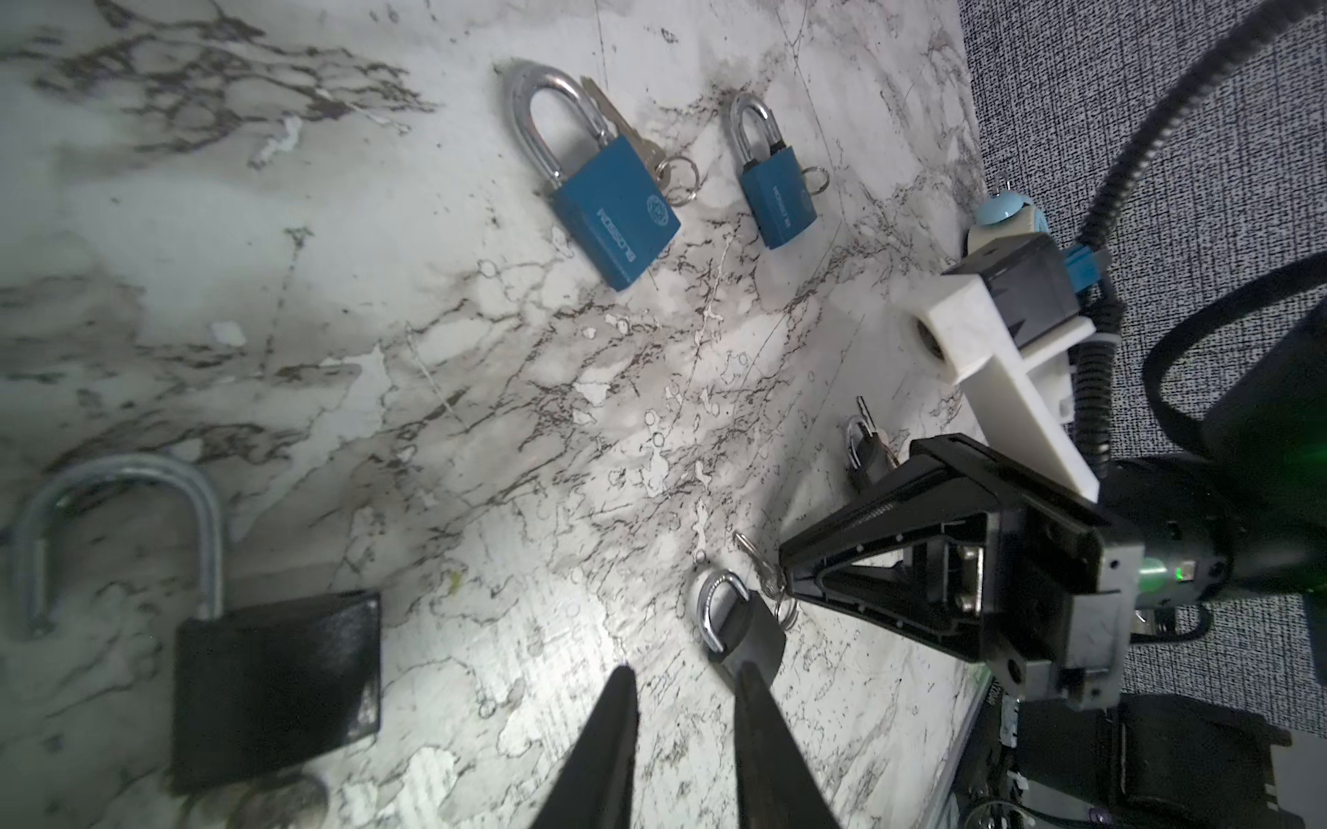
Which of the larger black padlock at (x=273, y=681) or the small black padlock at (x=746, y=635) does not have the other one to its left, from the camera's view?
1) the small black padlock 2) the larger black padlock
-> 2
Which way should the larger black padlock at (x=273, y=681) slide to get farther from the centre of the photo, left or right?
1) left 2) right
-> 1
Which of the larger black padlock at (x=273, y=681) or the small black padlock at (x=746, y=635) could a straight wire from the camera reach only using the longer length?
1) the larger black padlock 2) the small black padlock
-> 2
